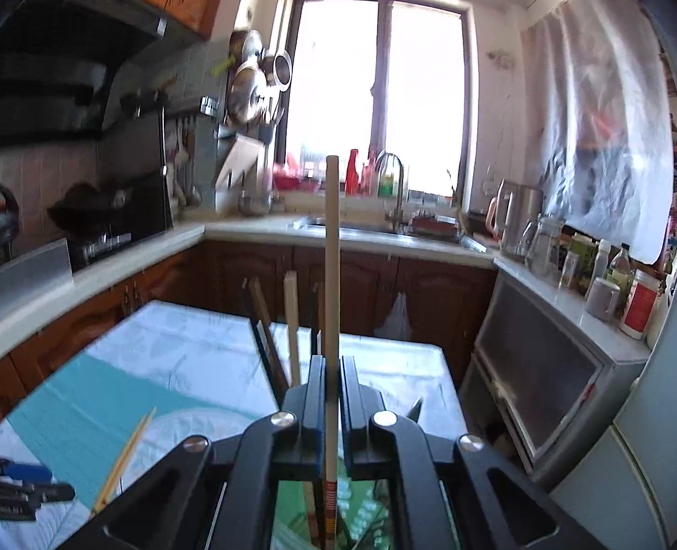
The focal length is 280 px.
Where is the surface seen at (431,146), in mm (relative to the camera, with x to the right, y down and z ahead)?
(515, -714, 1380)

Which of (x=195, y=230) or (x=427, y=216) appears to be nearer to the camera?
(x=195, y=230)

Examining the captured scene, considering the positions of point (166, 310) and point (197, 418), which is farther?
point (166, 310)

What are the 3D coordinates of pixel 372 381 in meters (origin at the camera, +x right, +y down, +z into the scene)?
(0.053, 0.162, 0.407)

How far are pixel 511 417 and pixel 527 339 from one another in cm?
21.8

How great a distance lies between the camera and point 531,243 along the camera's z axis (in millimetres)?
785

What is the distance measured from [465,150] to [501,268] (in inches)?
34.19

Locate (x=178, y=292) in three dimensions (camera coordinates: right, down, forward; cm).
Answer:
(-52.5, 5.1, 81.7)

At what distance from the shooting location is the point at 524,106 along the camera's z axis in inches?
41.14

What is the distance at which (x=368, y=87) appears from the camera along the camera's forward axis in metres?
1.314

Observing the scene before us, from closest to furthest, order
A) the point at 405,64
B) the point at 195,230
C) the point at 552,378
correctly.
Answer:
the point at 552,378
the point at 195,230
the point at 405,64

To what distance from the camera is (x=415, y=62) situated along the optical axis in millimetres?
1235

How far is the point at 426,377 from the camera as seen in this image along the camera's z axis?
0.423 m

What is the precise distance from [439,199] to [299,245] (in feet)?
2.886

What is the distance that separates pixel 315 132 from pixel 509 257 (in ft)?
3.819

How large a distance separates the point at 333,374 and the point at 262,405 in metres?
0.280

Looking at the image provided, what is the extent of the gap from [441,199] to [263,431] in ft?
4.982

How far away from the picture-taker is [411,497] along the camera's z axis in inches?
1.77

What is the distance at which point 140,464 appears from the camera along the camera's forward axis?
0.197 metres

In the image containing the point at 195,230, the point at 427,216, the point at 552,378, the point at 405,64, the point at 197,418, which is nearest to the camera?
the point at 197,418

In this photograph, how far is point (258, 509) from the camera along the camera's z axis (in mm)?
42

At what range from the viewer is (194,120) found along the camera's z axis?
940 mm

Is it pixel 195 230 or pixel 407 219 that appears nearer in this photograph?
pixel 195 230
